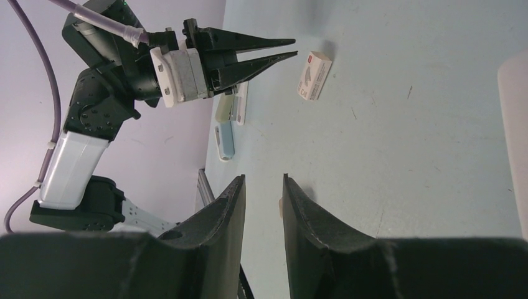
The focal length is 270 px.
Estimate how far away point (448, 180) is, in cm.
20.0
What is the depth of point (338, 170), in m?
0.310
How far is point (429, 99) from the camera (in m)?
0.213
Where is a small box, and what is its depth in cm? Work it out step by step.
Location: (317, 65)
Edges: (305, 98), (322, 53)
Apparent size = √((322 − 305)² + (98 − 53)²) = 48 px
Actual size ≈ 5.6 cm
Distance = focal length × actual size ÷ apparent size = 270 × 5.6 ÷ 48 = 31.5 cm
